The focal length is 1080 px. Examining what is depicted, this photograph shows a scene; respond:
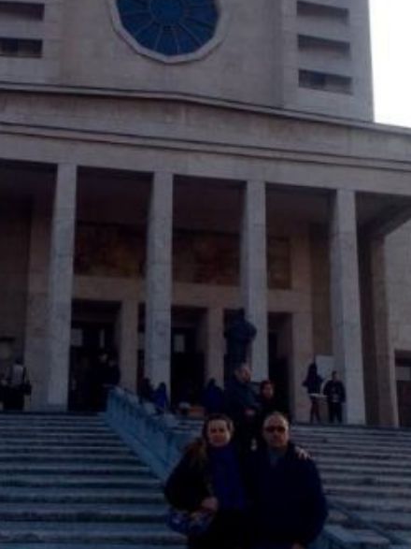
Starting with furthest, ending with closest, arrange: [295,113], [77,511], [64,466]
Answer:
[295,113] → [64,466] → [77,511]

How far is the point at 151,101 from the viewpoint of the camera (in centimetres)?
2655

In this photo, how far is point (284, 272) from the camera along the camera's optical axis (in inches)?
1180

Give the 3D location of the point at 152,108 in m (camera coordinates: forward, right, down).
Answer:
(26.55, -1.30, -4.11)

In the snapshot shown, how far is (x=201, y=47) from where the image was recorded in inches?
1249

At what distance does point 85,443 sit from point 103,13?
1759cm

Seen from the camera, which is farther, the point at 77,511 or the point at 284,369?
the point at 284,369

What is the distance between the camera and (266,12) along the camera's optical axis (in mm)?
32286

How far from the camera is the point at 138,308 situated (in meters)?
28.9

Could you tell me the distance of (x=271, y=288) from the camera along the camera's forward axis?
2963 centimetres

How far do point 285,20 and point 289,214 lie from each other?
622 centimetres

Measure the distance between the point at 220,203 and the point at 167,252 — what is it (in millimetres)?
3935

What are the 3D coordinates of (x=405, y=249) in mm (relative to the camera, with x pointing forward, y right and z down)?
(30576, 5590, -726)

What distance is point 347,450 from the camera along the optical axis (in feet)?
59.2

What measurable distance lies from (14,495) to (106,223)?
17076mm

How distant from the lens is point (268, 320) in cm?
3053

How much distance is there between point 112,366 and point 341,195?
6.84 metres

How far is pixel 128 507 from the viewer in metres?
12.0

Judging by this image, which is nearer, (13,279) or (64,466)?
(64,466)

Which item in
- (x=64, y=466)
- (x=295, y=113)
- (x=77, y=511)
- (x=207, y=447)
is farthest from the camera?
(x=295, y=113)

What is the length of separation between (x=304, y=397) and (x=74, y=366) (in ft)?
20.3

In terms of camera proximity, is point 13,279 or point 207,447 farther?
point 13,279

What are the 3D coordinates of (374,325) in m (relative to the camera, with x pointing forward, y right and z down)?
(29.89, 4.57, 1.34)
